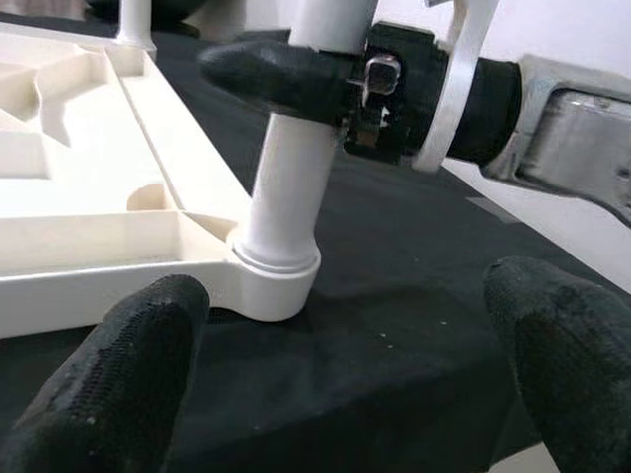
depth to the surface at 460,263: 39.4 cm
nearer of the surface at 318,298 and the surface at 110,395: The surface at 110,395
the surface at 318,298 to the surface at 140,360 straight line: 22.9 cm
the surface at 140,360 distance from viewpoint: 7.1 cm
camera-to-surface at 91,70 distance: 51.1 cm
